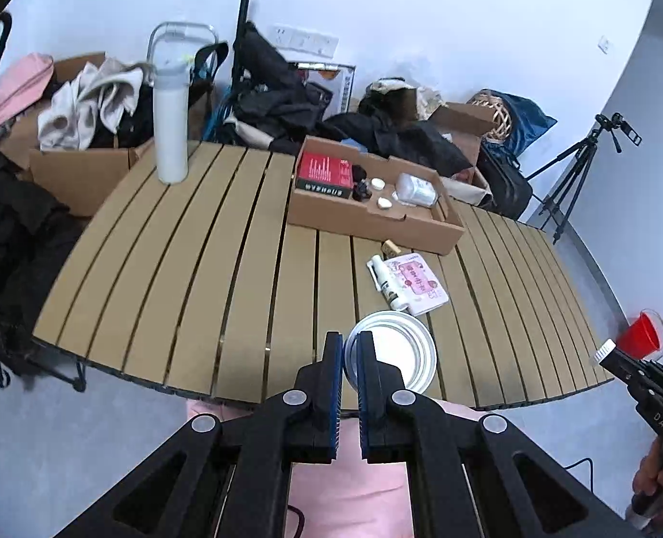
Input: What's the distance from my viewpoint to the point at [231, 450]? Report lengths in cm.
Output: 6.4 centimetres.
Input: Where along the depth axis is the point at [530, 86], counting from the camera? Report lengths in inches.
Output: 33.6 inches.
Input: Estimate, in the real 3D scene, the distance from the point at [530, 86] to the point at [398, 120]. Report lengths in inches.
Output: 26.8 inches.
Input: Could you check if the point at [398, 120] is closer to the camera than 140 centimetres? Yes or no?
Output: Yes.
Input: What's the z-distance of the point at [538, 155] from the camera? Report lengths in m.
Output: 1.100 metres.
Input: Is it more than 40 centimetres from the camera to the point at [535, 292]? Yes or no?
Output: Yes.
